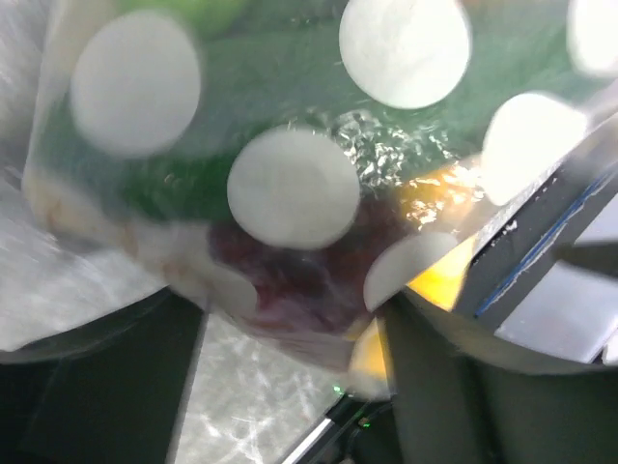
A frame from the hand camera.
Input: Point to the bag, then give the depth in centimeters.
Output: 291,185, 9.6 cm
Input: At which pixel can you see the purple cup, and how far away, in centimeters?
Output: not in view
